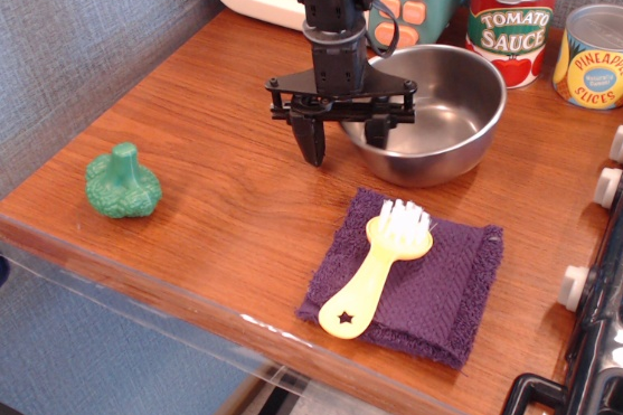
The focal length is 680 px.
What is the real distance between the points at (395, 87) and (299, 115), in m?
0.068
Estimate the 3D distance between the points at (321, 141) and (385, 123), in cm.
6.5
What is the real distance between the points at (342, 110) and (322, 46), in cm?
6.0
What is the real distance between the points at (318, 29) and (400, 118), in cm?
8.5
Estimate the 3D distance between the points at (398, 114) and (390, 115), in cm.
0.7
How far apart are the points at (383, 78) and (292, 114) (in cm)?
6.6
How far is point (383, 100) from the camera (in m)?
0.458
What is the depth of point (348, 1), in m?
0.401
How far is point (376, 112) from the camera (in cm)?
45.5
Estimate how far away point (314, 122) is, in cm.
47.6
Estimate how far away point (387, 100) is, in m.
0.458
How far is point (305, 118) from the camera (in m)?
0.462
